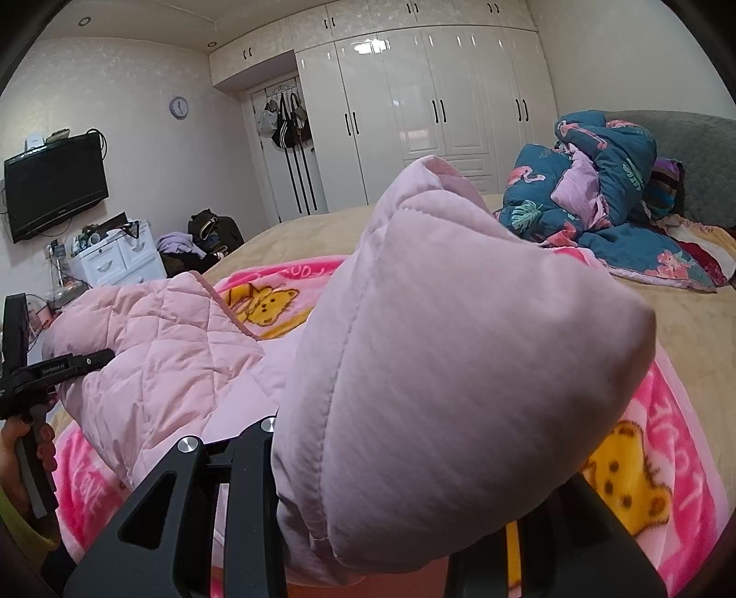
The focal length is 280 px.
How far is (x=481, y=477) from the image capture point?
0.043 m

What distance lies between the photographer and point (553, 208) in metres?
0.673

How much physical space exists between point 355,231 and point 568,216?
0.835 m

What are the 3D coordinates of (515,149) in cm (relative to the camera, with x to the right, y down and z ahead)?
(138.6, -141.7, 207.7)

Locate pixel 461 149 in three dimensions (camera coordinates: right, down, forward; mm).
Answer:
(862, -1389, 2193)

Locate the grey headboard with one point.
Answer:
(704,161)

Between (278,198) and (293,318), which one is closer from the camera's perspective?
(293,318)

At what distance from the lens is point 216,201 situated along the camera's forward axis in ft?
8.051

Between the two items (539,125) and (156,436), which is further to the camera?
(539,125)

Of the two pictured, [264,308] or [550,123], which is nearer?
[264,308]

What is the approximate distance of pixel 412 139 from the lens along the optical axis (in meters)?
2.227

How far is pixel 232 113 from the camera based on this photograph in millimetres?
2518

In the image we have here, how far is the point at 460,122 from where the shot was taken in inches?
81.26

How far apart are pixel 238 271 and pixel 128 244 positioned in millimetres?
1027

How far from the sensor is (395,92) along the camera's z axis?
201.3 centimetres

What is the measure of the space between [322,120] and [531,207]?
228.1 cm

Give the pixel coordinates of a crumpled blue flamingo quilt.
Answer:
[598,193]

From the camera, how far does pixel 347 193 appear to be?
2.579 metres

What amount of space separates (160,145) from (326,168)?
63.07 inches
